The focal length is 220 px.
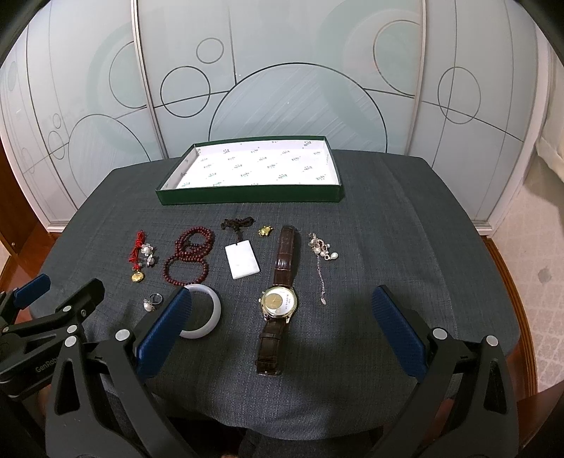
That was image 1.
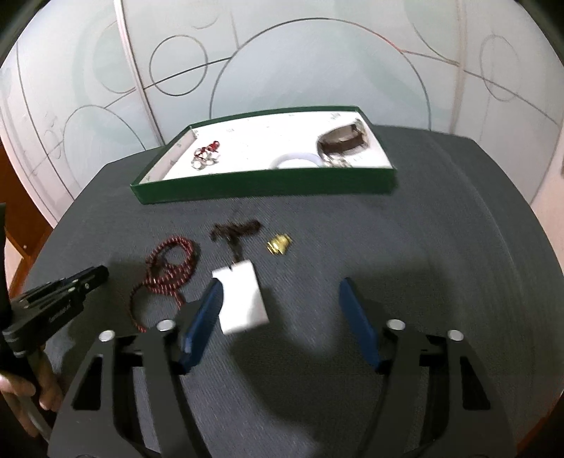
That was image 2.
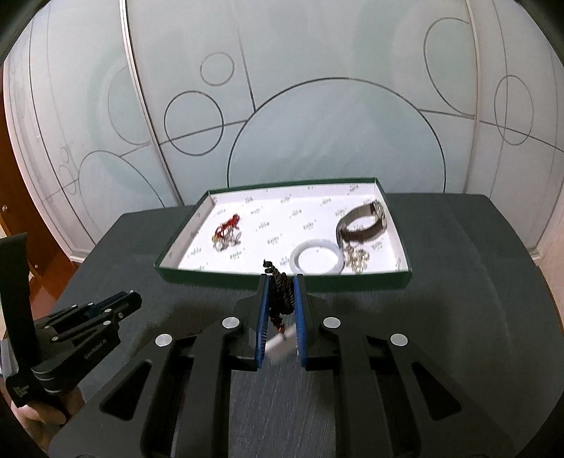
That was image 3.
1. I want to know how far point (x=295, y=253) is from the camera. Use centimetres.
29.0 cm
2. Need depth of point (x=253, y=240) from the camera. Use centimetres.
33.0 cm
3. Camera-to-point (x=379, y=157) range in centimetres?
38.6 cm
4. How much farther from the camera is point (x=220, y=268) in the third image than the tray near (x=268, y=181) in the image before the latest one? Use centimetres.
7.3 cm
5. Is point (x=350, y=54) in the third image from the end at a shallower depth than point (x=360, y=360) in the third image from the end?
No
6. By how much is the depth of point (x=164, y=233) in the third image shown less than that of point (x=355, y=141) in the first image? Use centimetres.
14.2 cm
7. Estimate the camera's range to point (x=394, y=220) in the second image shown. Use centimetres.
19.2 cm
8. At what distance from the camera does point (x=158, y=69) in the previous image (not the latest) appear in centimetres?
32.8 cm
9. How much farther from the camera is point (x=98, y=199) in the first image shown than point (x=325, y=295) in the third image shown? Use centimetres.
18.3 cm
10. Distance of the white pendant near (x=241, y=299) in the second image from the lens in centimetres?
15.5 cm
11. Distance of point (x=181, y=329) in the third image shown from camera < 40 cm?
Yes
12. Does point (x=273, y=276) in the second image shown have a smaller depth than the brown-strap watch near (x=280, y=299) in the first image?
Yes
